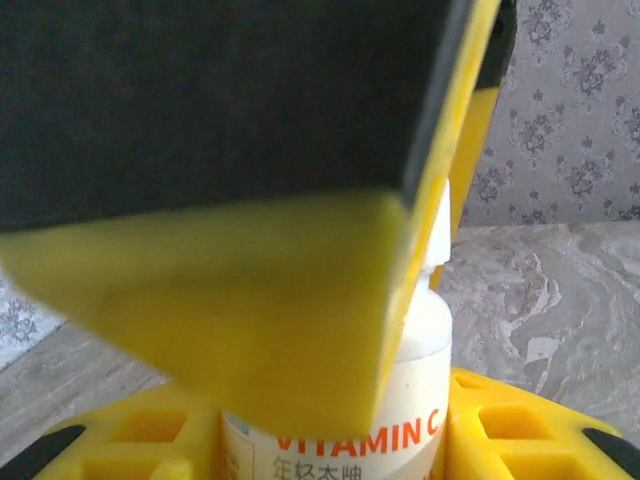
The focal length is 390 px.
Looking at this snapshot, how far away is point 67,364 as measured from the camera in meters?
0.387

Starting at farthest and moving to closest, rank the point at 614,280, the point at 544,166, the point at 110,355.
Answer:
1. the point at 544,166
2. the point at 110,355
3. the point at 614,280

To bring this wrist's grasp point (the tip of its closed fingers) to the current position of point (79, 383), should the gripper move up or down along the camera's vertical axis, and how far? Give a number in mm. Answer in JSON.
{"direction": "down", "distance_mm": 96}

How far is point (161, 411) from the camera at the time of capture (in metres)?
0.069

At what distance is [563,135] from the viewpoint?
49.5 centimetres

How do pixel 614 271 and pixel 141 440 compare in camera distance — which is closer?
pixel 141 440

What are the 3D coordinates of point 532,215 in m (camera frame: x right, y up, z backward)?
(0.292, 0.035, -0.549)

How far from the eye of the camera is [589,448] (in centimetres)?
6.3

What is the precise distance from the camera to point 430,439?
6.2 cm

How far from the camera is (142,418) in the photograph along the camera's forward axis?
0.068 meters

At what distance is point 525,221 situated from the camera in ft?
1.820

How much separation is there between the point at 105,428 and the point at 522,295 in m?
0.372

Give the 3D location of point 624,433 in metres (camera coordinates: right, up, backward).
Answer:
(0.177, -0.114, -0.230)

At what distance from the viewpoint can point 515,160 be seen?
52.4 cm

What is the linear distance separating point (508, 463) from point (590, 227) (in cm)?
48.9

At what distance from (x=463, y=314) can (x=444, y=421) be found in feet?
1.006

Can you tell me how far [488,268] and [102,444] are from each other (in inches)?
16.21

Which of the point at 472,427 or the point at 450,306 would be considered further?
the point at 450,306

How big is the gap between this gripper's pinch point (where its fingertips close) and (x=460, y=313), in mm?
291

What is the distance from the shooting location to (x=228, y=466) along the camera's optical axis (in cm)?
6.6

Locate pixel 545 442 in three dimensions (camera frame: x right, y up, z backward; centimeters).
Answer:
(3.7, -3.4, -6.6)

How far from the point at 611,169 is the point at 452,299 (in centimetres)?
30.9

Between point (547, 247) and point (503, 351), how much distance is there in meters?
0.185

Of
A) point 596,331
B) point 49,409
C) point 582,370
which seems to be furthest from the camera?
point 49,409

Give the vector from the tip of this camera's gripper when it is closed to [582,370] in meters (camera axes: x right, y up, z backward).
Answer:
(0.182, -0.057, -0.183)

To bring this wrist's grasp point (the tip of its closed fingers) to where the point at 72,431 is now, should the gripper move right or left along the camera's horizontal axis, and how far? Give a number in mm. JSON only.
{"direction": "left", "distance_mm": 42}

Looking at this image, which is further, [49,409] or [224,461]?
[49,409]
